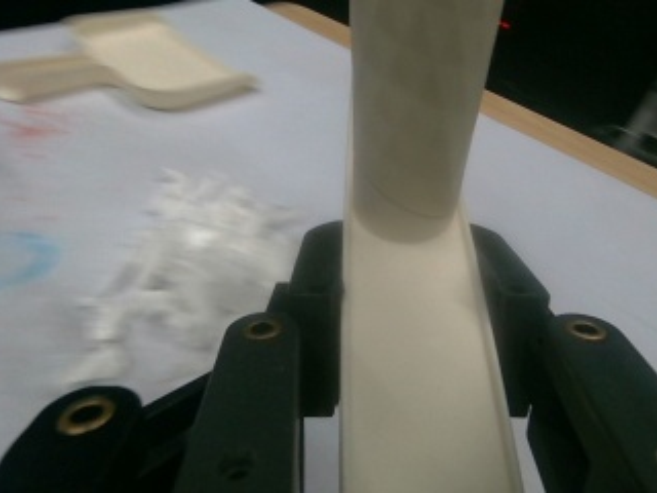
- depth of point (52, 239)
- Roughly 264 mm.
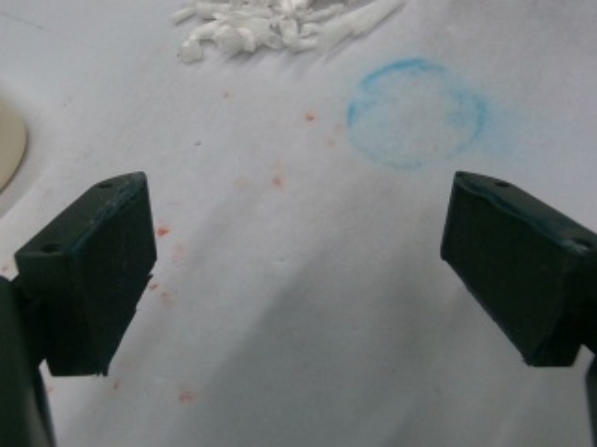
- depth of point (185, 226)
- Roughly 143 mm.
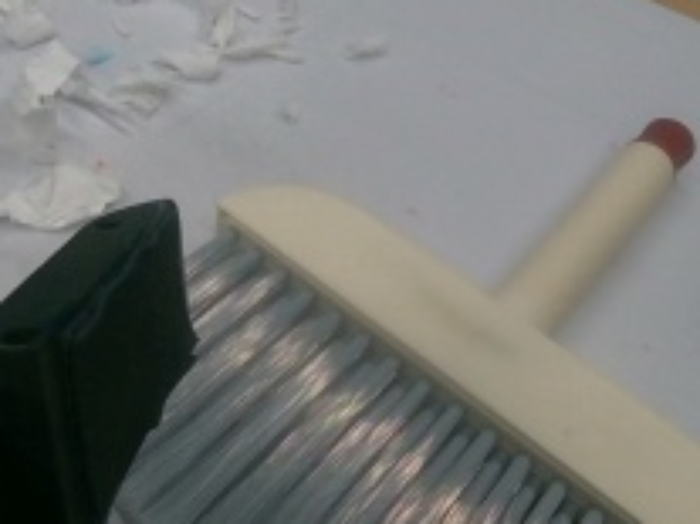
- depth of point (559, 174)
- Roughly 283 mm.
